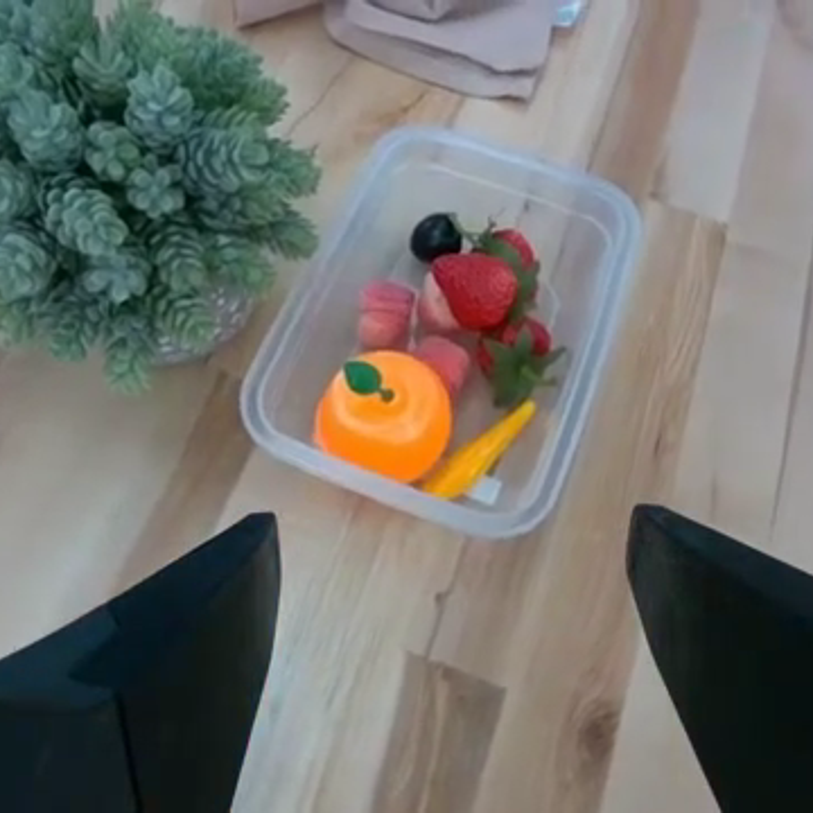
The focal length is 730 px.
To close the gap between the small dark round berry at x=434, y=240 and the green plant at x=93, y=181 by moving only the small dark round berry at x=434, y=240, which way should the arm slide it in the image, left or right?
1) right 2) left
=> 2
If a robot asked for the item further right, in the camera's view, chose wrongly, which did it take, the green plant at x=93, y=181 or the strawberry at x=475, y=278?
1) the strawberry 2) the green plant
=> 2
